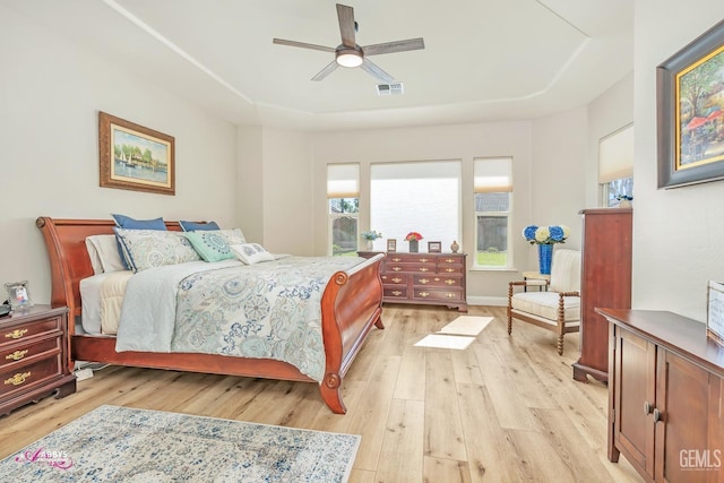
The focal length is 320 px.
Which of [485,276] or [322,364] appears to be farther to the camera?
[485,276]

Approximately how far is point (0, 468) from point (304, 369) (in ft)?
4.96

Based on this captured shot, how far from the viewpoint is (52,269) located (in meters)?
2.50

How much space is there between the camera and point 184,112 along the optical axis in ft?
13.5

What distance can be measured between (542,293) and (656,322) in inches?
86.7

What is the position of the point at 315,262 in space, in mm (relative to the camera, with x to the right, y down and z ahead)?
(-460, 211, 3166)

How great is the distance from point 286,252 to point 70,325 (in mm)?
3122

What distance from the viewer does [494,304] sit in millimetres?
5043

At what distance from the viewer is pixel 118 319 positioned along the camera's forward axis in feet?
8.05

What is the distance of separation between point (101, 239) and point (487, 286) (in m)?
4.87

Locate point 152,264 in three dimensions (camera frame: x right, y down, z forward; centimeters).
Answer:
(-178, 19, 274)

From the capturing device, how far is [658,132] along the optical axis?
165cm

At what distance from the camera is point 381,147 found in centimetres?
534

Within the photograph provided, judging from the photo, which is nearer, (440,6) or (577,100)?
(440,6)

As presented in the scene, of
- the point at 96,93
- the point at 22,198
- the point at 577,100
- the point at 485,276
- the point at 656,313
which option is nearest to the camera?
the point at 656,313

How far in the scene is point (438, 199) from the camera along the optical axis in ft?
17.2

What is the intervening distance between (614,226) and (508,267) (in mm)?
2828

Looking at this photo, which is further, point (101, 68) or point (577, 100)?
point (577, 100)

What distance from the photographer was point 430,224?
5.28 m

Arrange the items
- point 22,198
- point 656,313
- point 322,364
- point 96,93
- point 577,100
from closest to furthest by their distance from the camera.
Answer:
1. point 656,313
2. point 322,364
3. point 22,198
4. point 96,93
5. point 577,100

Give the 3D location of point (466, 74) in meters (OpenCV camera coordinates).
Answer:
(1.16, -1.86, 3.59)

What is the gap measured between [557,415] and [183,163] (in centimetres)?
458

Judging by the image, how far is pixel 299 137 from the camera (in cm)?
547
